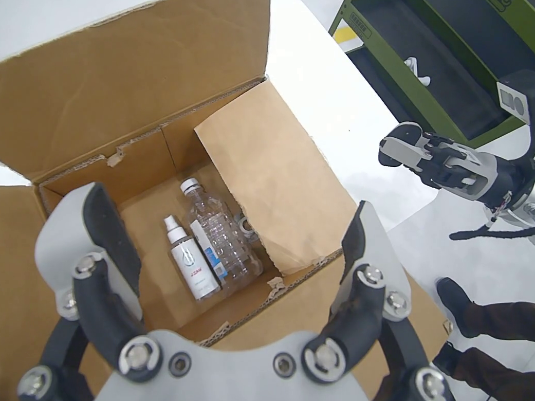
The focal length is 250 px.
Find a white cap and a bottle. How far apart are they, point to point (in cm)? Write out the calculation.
White cap: at (173, 228), depth ≈ 37.6 cm
Bottle: at (199, 276), depth ≈ 34.6 cm
Difference across the image ≈ 7.7 cm
Depth difference = 37.6 - 34.6 = 3.0 cm
Straight-line distance = sqrt(difference across the image^2 + depth difference^2) = sqrt(7.7^2 + 3.0^2) = 8.3 cm
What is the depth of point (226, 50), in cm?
25.8
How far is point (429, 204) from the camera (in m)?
1.18
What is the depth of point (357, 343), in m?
0.06
